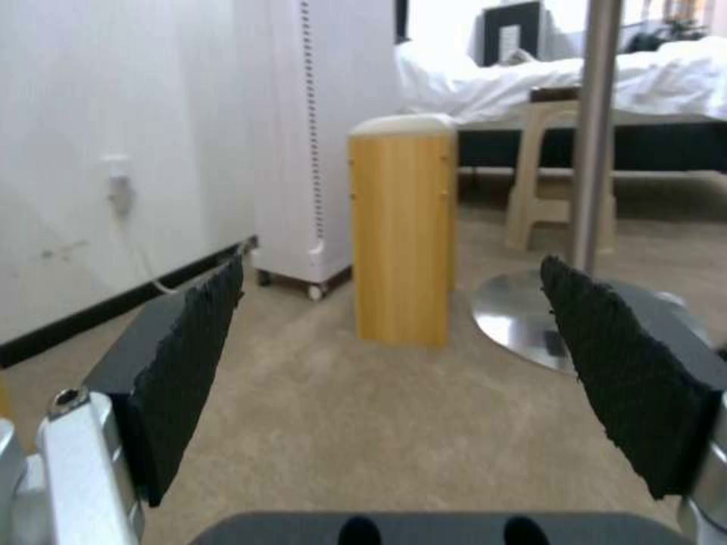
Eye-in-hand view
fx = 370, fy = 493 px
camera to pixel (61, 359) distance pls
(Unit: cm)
97.6cm
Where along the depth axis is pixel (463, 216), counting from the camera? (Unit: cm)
191.3cm
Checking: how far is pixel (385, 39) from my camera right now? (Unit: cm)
132.7cm
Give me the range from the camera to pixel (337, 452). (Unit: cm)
64.8cm
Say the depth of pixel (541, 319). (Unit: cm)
95.9cm
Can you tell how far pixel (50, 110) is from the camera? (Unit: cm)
100.5cm
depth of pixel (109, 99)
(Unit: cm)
112.5cm
